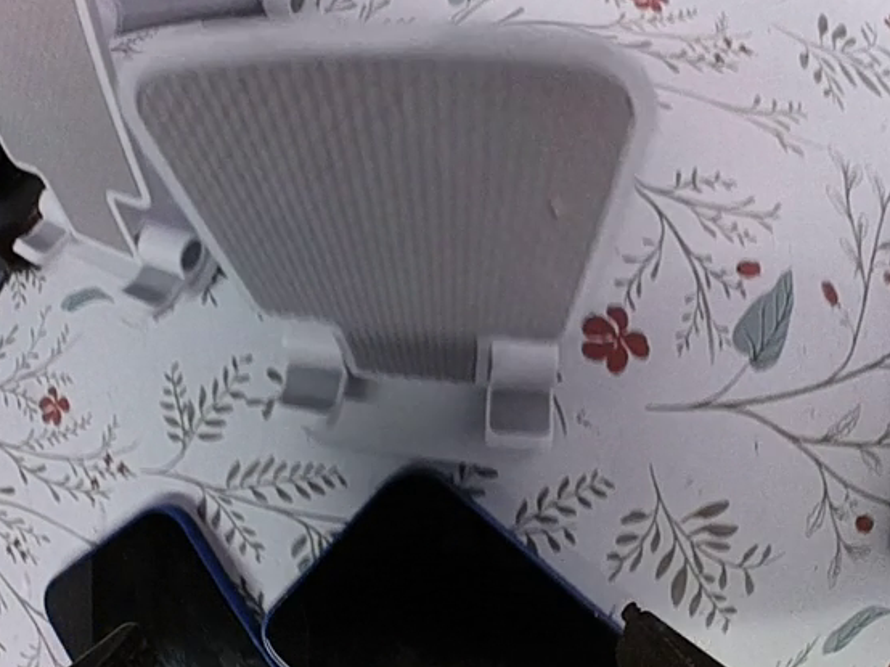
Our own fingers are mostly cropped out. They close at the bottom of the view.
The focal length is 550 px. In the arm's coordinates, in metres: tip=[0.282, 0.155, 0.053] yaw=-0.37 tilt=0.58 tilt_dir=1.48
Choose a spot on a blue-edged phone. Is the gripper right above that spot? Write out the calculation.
Blue-edged phone: at (458, 621)
Where the gripper would land: (414, 596)
Gap right in the picture ≈ 0.011 m
Gap up in the picture ≈ -0.006 m
Picture right, in the arm's axes = (cos(yaw), sin(yaw)) = (cos(-0.37), sin(-0.37)) = (0.932, -0.362)
Picture up, in the arm's axes = (-sin(yaw), cos(yaw)) = (0.362, 0.932)
Move = gap right × picture right + gap up × picture up = 0.011 × (0.932, -0.362) + (-0.006) × (0.362, 0.932) = (0.008, -0.010) m
Goal = tip + move = (0.282, 0.155) + (0.008, -0.010) = (0.290, 0.145) m
Distance to move = √(0.008² + (-0.010)²) = 0.013 m
Lined up (within 0.02 m)? 0.013 < 0.02, so yes
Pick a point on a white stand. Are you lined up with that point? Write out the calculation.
White stand: at (378, 203)
Where the gripper would land: (414, 596)
Gap right in the picture ≈ 0.006 m (measured parallel to the ground, though from here the point appears left of the landing spot)
Gap up in the picture ≈ 0.073 m
Picture right, in the arm's axes = (cos(yaw), sin(yaw)) = (cos(-0.37), sin(-0.37)) = (0.932, -0.362)
Picture up, in the arm's axes = (-sin(yaw), cos(yaw)) = (0.362, 0.932)
Move = gap right × picture right + gap up × picture up = 0.006 × (0.932, -0.362) + 0.073 × (0.362, 0.932) = (0.032, 0.066) m
Goal = tip + move = (0.282, 0.155) + (0.032, 0.066) = (0.314, 0.221) m
Distance to move = √(0.032² + 0.066²) = 0.073 m
Lined up (within 0.02 m)? 0.073 ≥ 0.02, so no
